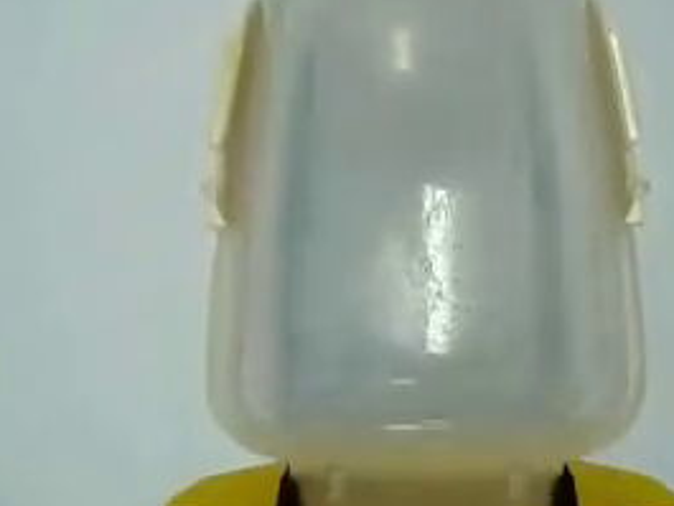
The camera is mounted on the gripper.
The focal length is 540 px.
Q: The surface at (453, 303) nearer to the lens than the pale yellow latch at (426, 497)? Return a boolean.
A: False
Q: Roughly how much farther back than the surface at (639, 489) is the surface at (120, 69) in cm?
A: 17
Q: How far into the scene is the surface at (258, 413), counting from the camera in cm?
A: 17
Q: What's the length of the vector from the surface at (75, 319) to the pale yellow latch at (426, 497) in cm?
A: 18
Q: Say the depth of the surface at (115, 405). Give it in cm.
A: 21
